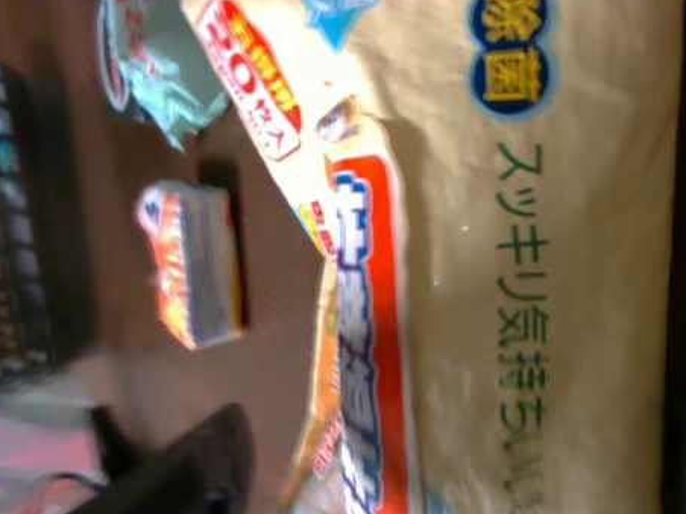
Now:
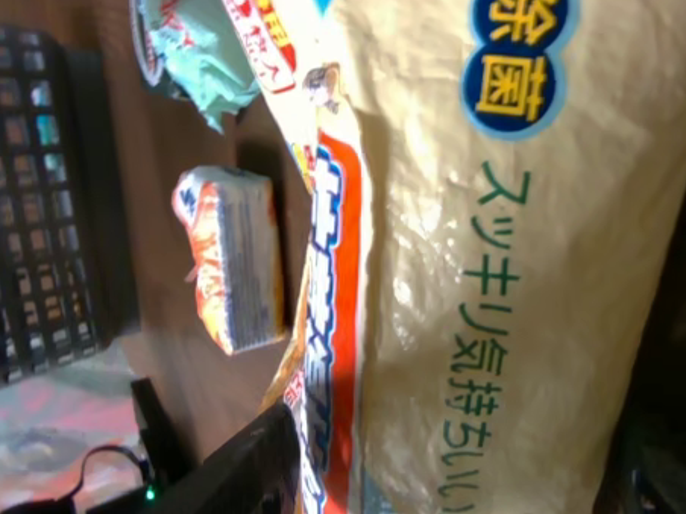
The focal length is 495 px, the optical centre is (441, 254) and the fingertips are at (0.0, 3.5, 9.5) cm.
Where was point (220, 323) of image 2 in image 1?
[183, 321]
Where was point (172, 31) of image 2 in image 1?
[139, 62]
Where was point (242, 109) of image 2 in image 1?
[201, 131]
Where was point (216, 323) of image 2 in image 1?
[178, 322]
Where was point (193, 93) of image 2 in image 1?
[157, 116]
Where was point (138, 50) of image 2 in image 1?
[105, 80]
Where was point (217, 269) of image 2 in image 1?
[180, 271]
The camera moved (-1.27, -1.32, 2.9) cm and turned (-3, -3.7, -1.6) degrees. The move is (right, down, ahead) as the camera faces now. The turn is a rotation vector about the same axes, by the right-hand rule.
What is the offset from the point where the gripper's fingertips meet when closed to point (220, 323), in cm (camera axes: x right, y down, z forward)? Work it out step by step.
Match in image 1: (183, 321)
Lens distortion: small
With the camera's turn undone = (183, 321) rotated by (3, 3.7, 1.6) degrees = (222, 287)
Parallax in y = 287 - 323 = -36 px
Pixels from centre = 287 - 254 = 33 px
Depth = (focal length × move down - pixels from centre × move ahead) / parallax = (495 × (-1.32) - 33 × 2.9) / (-36) = (-653.4 - 95.7) / (-36) = -749.1 / (-36) = 20.8 cm
Right of the camera = (x - centre x) × depth / focal length = (220 - 441) × 20.8 / 495 = -9.3 cm
Down from the camera = (y - centre y) × depth / focal length = (323 - 254) × 20.8 / 495 = 2.9 cm
Offset = (right, down, depth) - fingertips = (-9.3, 2.9, 20.8) - (0.0, 3.5, 9.5) = (-9.3, -0.6, 11.3) cm
Would closing now pinch that exact spot? no
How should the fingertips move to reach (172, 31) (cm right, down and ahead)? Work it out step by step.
Match in image 1: (139, 62)
Lens distortion: small
With the camera's turn undone = (139, 62) rotated by (3, 3.7, 1.6) degrees = (181, 31)
Parallax in x = 181 - 172 = 9 px, too small to triangulate
Estimated depth ≈ 16.4 cm
Right of the camera ≈ -9.1 cm
Down from the camera ≈ -7.5 cm
Offset = (right, down, depth) - fingertips = (-9.1, -7.5, 16.4) - (0.0, 3.5, 9.5) = (-9.1, -11.0, 6.9) cm
Would closing now pinch that exact spot? no
